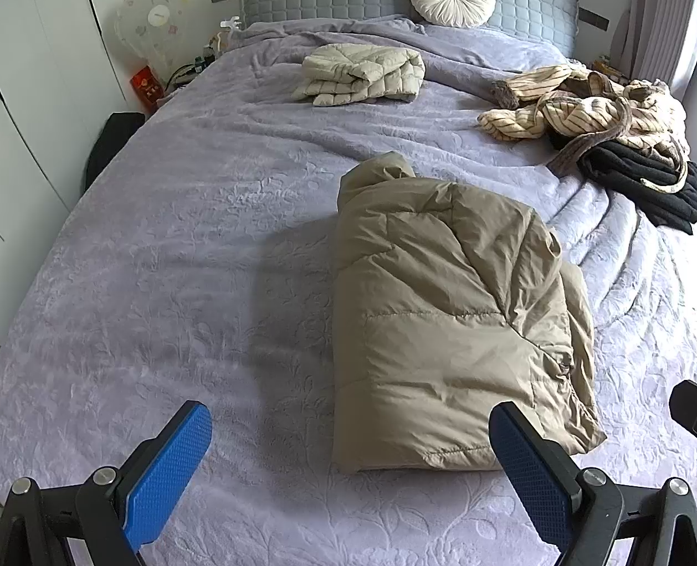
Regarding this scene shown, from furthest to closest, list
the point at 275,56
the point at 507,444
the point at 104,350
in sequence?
the point at 275,56 → the point at 104,350 → the point at 507,444

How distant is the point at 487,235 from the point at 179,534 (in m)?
0.462

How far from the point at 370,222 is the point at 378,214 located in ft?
0.044

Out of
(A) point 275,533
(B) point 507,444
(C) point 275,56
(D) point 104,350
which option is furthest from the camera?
(C) point 275,56

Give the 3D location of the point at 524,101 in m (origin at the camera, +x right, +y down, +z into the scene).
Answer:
(0.424, -0.453, 0.673)

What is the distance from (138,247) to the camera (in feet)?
1.792

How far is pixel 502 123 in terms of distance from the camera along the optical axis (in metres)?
0.619

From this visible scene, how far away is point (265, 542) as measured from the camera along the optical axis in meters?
0.265

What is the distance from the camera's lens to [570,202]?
515 millimetres

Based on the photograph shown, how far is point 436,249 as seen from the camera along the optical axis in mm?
336

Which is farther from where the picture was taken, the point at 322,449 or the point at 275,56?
the point at 275,56

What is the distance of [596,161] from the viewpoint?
0.519 meters

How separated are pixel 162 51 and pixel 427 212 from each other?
1703 millimetres

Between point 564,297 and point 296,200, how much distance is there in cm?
43.7

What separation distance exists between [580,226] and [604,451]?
1.189ft

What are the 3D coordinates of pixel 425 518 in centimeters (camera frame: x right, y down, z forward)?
(7.7, 23.2, 27.5)

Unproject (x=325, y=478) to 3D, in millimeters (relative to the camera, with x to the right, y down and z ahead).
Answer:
(-24, 201, 313)

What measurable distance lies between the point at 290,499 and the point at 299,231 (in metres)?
0.381

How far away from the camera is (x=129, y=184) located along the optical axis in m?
0.663

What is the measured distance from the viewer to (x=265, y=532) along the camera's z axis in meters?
0.273

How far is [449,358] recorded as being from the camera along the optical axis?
28.4 centimetres

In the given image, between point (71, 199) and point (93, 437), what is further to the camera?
point (71, 199)
